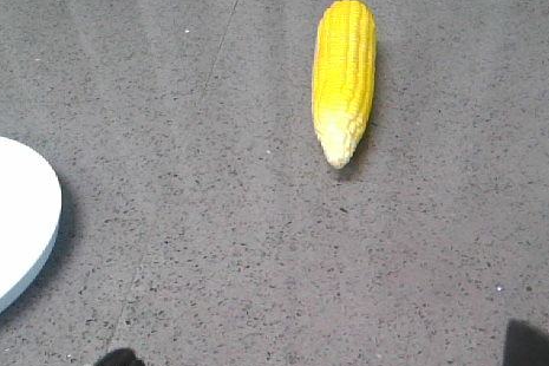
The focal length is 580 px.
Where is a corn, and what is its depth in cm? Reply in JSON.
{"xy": [346, 39], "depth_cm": 45.2}
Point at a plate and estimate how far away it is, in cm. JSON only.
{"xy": [2, 190], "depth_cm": 39.7}
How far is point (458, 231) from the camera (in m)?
0.378
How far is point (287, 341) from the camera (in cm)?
32.2
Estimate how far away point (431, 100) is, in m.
0.476
